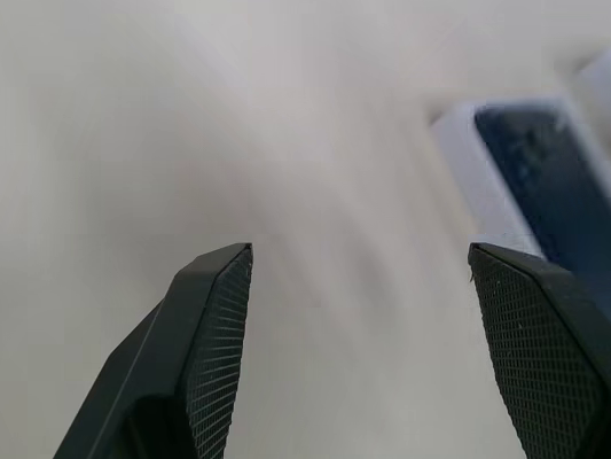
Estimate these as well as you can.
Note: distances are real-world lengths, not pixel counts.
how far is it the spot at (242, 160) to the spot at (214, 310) About 10.9 cm
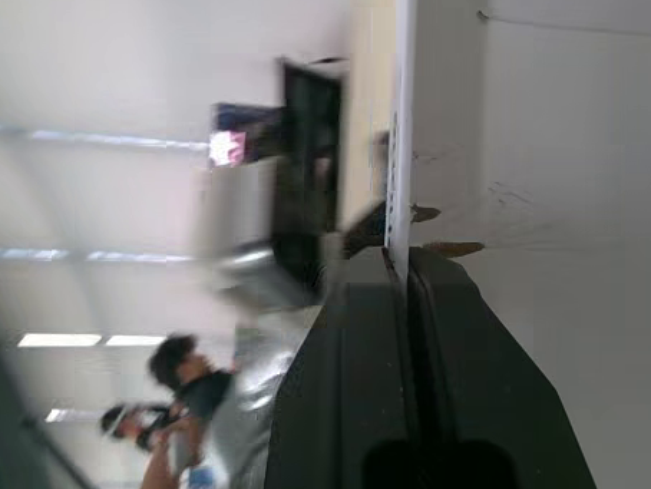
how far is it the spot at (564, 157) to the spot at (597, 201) About 1.1 cm
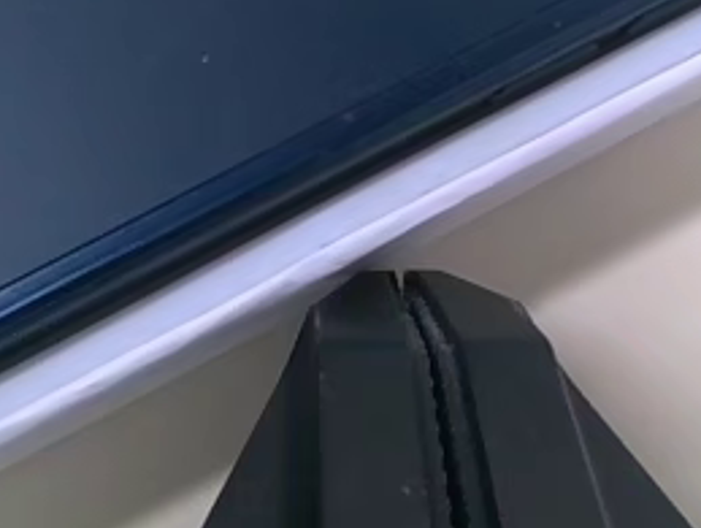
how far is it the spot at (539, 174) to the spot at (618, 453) About 3.2 cm
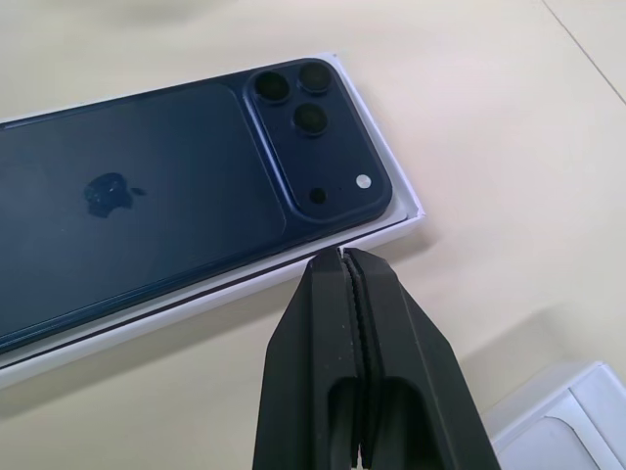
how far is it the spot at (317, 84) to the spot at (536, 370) About 14.5 cm
